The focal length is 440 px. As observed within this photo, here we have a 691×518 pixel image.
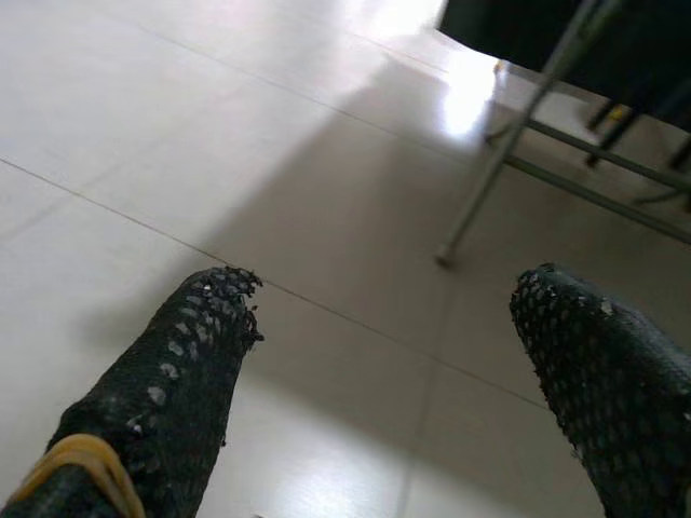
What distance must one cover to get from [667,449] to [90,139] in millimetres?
899

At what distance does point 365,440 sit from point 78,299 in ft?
1.300

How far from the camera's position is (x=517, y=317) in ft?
0.331

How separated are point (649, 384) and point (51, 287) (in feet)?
2.107

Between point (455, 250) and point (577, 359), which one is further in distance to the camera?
point (455, 250)

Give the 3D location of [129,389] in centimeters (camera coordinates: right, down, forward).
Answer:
(-3.0, 1.8, 6.0)

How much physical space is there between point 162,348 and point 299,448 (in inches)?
19.06

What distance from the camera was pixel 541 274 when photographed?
0.302 feet

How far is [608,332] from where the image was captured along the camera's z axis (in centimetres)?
7.2

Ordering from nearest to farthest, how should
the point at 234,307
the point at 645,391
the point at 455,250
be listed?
the point at 645,391, the point at 234,307, the point at 455,250

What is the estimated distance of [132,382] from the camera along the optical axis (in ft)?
0.199

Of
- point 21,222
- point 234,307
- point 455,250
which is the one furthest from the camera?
point 455,250

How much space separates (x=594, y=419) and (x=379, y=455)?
1.621ft

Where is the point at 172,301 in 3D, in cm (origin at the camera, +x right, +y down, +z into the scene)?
(-3.1, 0.8, 7.8)

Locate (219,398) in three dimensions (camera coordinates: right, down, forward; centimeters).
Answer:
(-2.2, 2.4, 7.6)

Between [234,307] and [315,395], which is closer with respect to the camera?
[234,307]

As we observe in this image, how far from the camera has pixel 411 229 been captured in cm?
83.0

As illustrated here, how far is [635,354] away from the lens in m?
0.067

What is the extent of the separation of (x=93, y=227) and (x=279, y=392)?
370mm

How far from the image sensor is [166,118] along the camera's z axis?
2.830ft

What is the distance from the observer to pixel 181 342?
6.8cm

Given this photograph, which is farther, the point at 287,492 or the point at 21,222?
the point at 21,222

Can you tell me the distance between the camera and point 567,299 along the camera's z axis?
3.25 inches
